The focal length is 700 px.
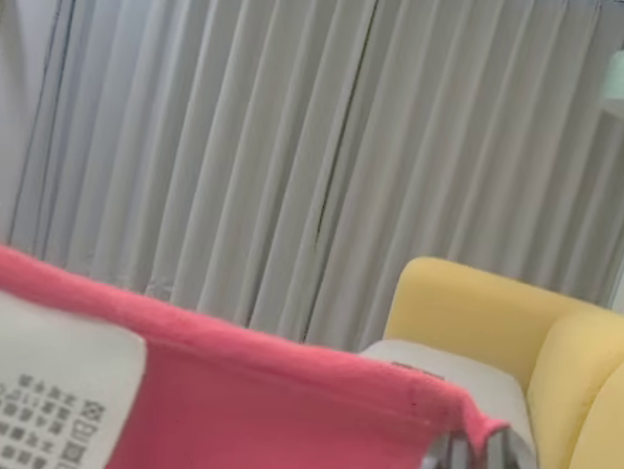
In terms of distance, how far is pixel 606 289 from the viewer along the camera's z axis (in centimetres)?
334.3

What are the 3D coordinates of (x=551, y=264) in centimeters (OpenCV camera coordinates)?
(119.3, 12.2, 343.6)

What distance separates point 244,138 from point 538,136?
4.821 feet

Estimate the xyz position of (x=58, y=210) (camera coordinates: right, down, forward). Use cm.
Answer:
(-128.1, -9.3, 408.2)

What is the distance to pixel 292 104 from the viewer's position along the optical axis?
3791 mm

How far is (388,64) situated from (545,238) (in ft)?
3.771

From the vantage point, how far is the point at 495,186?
3528mm

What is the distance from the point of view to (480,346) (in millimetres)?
2590

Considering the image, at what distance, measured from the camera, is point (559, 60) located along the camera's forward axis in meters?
3.491

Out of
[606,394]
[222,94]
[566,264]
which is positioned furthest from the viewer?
[222,94]

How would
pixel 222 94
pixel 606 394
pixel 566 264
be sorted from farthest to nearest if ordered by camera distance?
pixel 222 94 → pixel 566 264 → pixel 606 394

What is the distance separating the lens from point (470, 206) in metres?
3.553

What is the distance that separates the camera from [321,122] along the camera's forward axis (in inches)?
148.08

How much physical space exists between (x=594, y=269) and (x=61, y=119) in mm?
2818

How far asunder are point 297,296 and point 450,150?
3.536 feet

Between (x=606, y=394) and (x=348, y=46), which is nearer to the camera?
(x=606, y=394)

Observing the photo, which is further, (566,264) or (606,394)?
(566,264)

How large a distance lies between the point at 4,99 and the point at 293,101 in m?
1.322

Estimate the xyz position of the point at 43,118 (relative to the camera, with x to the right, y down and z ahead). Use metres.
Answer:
(-1.314, -0.545, 4.074)

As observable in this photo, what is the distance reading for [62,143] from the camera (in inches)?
160.83

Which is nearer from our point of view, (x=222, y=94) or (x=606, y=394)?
(x=606, y=394)

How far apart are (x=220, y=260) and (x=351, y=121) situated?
3.201 feet

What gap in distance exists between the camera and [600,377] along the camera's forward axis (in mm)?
1322
